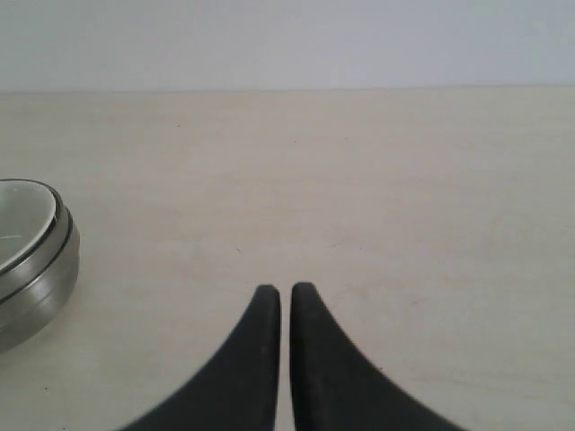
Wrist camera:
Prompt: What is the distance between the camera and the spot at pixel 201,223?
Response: about 432 millimeters

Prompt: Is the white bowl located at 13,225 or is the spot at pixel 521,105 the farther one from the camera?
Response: the spot at pixel 521,105

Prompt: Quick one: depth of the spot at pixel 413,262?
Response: about 368 millimeters

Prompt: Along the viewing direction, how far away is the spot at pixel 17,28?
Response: about 674 millimeters

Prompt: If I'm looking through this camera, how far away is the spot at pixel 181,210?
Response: about 452 millimeters

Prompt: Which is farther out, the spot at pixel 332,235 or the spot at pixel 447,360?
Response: the spot at pixel 332,235

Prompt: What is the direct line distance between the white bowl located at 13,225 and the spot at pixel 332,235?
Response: about 266 millimeters

